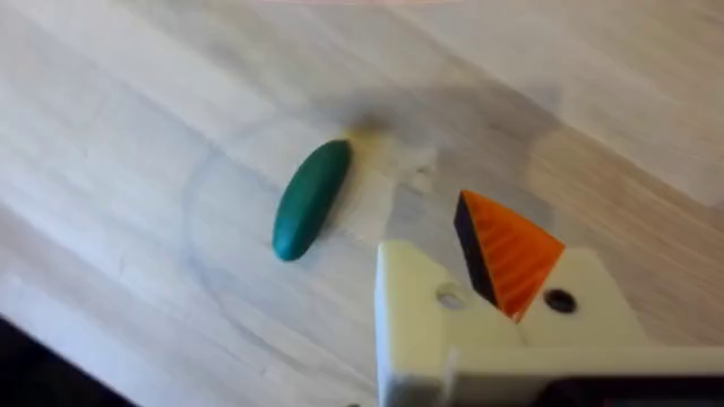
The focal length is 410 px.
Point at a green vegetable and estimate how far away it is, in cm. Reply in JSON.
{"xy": [315, 184], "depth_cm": 28.2}
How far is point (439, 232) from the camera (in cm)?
30.4
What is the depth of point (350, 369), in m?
0.316
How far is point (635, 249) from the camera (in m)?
0.285
